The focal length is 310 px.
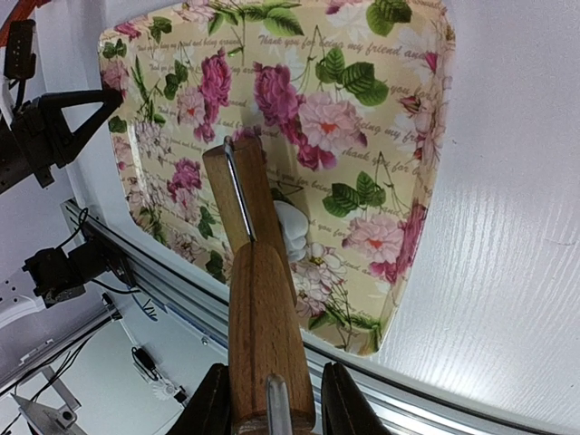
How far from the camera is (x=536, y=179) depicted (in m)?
0.100

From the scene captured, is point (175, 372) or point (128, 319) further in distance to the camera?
point (128, 319)

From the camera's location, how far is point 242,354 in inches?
3.61

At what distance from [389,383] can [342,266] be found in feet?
0.373

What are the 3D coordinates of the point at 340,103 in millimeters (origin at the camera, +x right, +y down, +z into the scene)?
(27, -54, 139)

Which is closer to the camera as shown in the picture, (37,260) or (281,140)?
(281,140)

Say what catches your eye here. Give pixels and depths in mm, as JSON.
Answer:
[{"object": "dough", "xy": [291, 227], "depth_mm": 177}, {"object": "floral tray", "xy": [399, 110], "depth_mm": 125}, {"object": "wooden roller", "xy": [242, 195], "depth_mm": 144}]

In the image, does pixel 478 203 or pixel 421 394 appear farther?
pixel 421 394

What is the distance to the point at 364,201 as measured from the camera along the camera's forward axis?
15.6 cm

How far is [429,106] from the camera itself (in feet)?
0.382

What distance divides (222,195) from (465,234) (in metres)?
0.119

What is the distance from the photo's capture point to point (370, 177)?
0.148 metres

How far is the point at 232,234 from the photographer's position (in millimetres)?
154

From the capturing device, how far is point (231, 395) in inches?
2.92

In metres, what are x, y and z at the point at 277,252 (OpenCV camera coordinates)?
(-0.003, 0.017, 0.154)

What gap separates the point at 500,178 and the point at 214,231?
0.210 metres

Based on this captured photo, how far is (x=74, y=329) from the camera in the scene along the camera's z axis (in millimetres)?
642

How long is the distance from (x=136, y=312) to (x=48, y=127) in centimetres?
45.2
